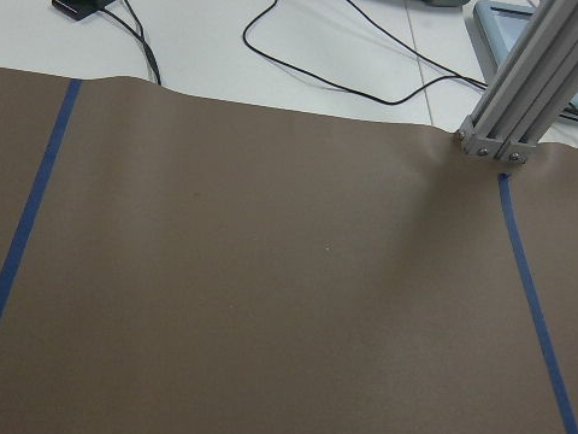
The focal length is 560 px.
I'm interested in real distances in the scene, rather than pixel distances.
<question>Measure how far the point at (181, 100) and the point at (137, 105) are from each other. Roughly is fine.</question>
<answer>Looks like 0.04 m.</answer>
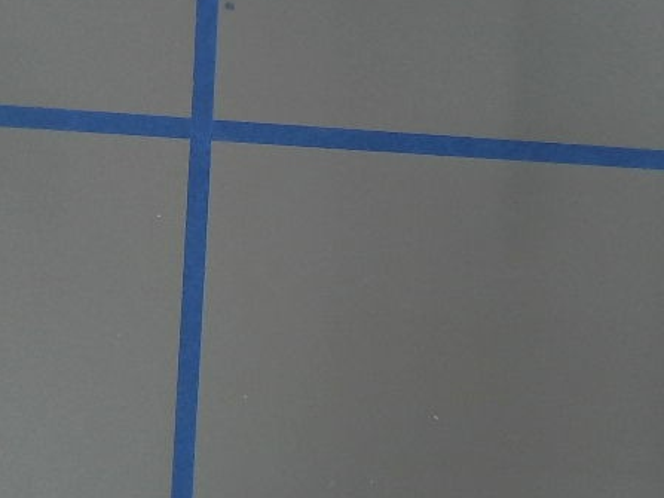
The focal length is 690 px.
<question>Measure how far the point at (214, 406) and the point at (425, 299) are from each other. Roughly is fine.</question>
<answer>Looks like 0.11 m.</answer>
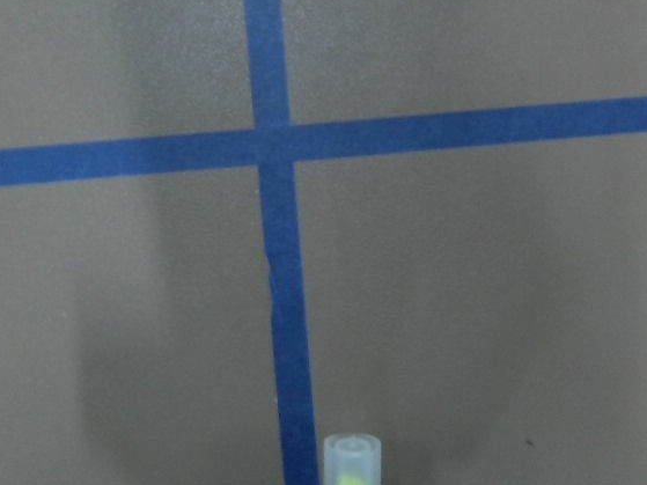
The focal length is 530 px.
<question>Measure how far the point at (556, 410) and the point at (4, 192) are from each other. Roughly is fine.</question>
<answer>Looks like 0.17 m.</answer>
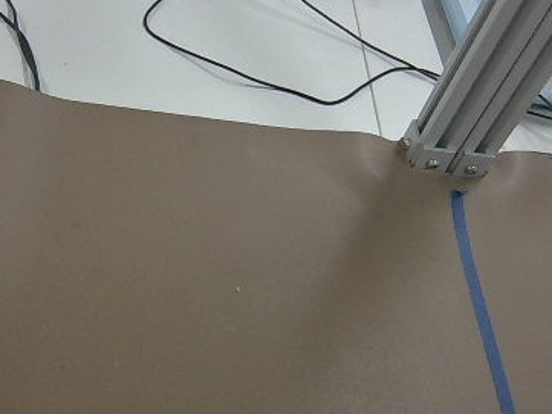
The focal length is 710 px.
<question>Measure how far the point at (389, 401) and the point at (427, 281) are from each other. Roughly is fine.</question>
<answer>Looks like 0.10 m.</answer>
